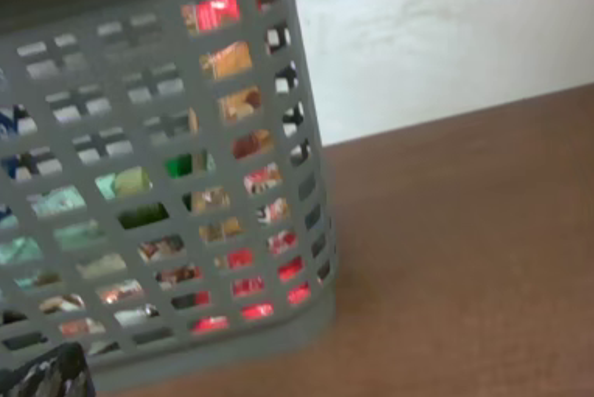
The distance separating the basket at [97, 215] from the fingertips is 22.4 cm.
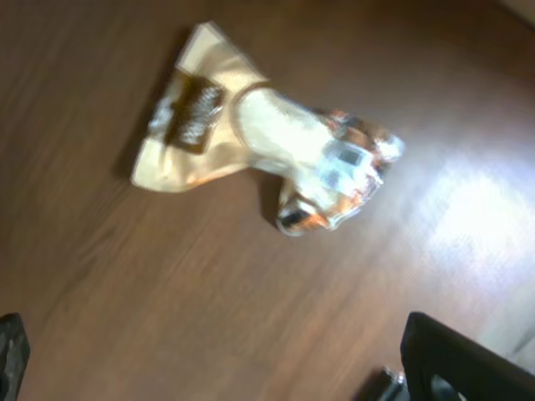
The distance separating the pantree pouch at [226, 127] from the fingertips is 24.6 cm.
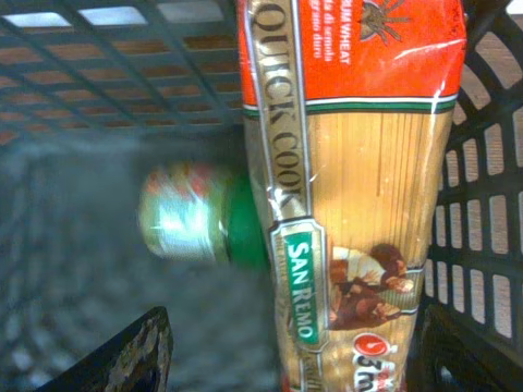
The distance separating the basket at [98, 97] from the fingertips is 20.7 cm.
